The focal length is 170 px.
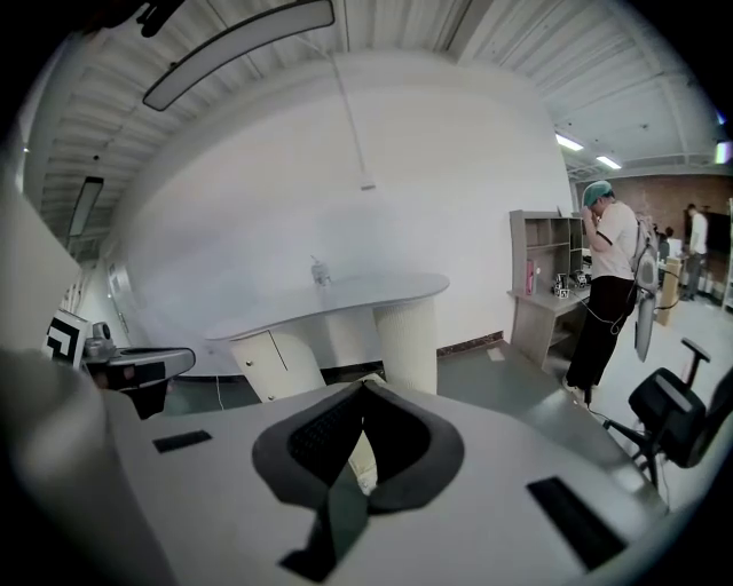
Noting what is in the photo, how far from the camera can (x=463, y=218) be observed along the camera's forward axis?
38.38 inches

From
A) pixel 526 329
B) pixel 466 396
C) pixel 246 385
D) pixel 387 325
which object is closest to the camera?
pixel 387 325

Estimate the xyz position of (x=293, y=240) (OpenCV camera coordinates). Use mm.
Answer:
(-456, -345, 1021)

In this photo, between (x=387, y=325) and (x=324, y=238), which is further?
(x=324, y=238)

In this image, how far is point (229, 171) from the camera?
2.867 ft

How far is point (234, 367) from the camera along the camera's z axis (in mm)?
1295

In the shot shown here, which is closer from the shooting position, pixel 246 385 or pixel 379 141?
pixel 379 141

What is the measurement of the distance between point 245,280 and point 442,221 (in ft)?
4.556

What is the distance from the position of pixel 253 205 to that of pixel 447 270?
135.1cm

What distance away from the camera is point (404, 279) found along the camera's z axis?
0.788 metres

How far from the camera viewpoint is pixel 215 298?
1.123 metres

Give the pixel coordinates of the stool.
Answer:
(363, 457)

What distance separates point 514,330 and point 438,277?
105.1 cm

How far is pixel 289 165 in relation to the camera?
35.02 inches

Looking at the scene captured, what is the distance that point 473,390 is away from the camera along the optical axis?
86.6cm

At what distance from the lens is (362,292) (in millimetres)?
720

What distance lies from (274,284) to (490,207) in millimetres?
1562

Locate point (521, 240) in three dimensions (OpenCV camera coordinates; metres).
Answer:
(1.051, -0.369, 0.907)
